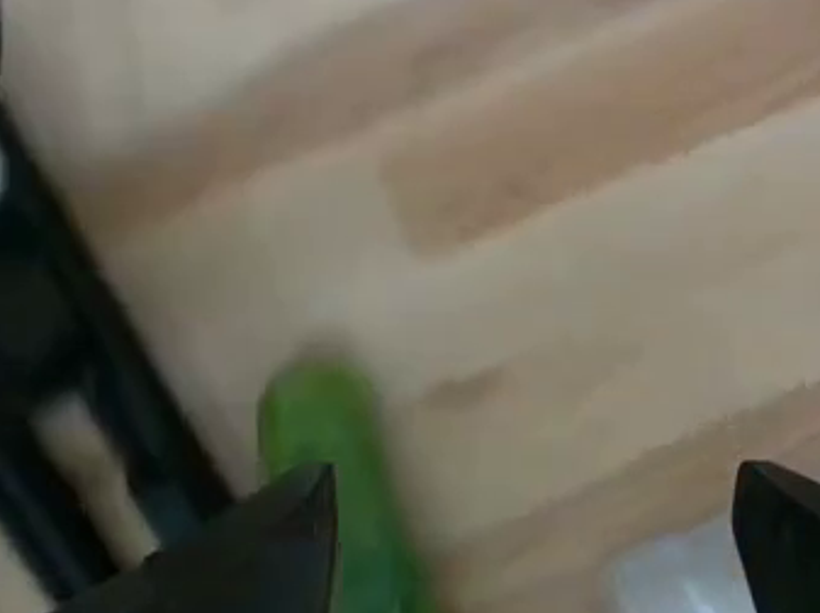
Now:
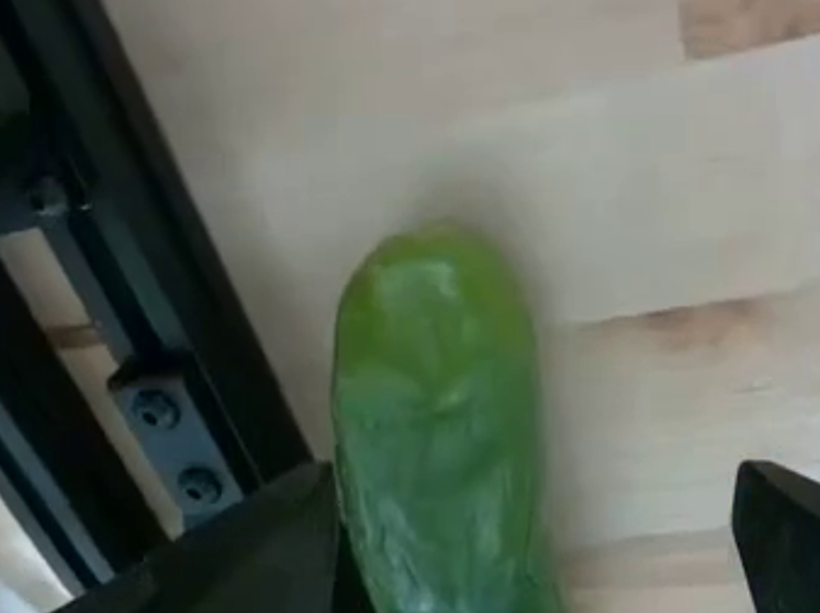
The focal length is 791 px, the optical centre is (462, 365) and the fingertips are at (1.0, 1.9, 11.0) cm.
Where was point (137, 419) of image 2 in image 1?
[151, 511]
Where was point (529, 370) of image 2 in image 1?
[374, 439]
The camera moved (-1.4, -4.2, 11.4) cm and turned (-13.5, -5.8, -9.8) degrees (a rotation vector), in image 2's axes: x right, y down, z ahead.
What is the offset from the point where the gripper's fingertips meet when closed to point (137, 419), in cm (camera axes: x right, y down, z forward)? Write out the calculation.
In image 1: (151, 511)
Lens distortion: small
With the camera's turn undone = (151, 511) rotated by (13.5, 5.8, 9.8) degrees = (238, 276)
Disparity in y = 276 - 419 = -143 px
Pixels from centre = 276 - 365 = -89 px
Depth = (focal length * move down - pixels from centre * move ahead) / disparity = (791 * (-4.2) - (-89) * 11.4) / (-143) = (-3322.2 - (-1014.6)) / (-143) = -2307.6 / (-143) = 16.1 cm
Right of the camera = (x - centre x) * depth / focal length = (137 - 462) * 16.1 / 791 = -6.6 cm
Down from the camera = (y - centre y) * depth / focal length = (419 - 365) * 16.1 / 791 = 1.1 cm
From the fingertips = (right, down, depth) - fingertips = (-6.6, 1.1, 16.1) - (1.0, 1.9, 11.0) = (-7.6, -0.8, 5.1) cm
Between the fingers? no
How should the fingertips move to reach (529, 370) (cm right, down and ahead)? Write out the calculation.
In image 1: (374, 439)
Lens distortion: small
With the camera's turn undone = (374, 439) rotated by (13.5, 5.8, 9.8) degrees = (459, 243)
Disparity in y = 243 - 370 = -127 px
Pixels from centre = 243 - 365 = -122 px
Depth = (focal length * move down - pixels from centre * move ahead) / disparity = (791 * (-4.2) - (-122) * 11.4) / (-127) = (-3322.2 - (-1390.8)) / (-127) = -1931.4 / (-127) = 15.2 cm
Right of the camera = (x - centre x) * depth / focal length = (529 - 462) * 15.2 / 791 = 1.3 cm
Down from the camera = (y - centre y) * depth / focal length = (370 - 365) * 15.2 / 791 = 0.1 cm
From the fingertips = (right, down, depth) - fingertips = (1.3, 0.1, 15.2) - (1.0, 1.9, 11.0) = (0.3, -1.8, 4.2) cm
Between the fingers? no
